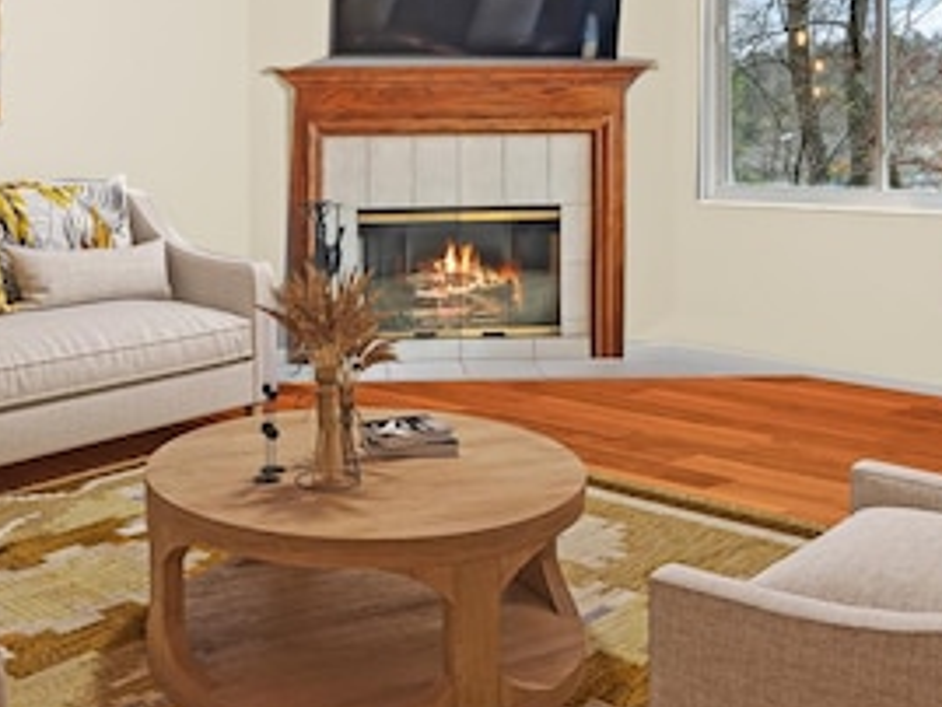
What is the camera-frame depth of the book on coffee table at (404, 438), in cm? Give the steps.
Edges: (361, 436), (455, 434)
Physical size across the line of sight ~ 20.7 cm
Size in pixels = sqrt((455 - 361)**2 + (436 - 434)**2) = 94 px
Focal length ~ 1300 px
Depth = focal length * physical size / size in pixels = 1300 * 20.7 / 94 = 286.3 cm
